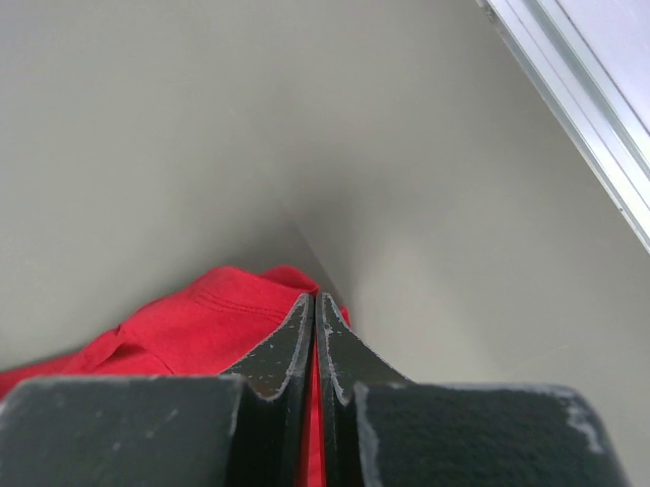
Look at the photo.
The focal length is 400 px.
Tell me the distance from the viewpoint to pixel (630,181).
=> 264 millimetres
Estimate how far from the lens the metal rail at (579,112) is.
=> 268 millimetres
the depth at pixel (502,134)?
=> 277 millimetres
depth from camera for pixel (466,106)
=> 281 millimetres
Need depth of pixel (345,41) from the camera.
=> 298 millimetres
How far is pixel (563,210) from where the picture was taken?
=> 271 millimetres
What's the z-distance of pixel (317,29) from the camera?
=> 302 millimetres
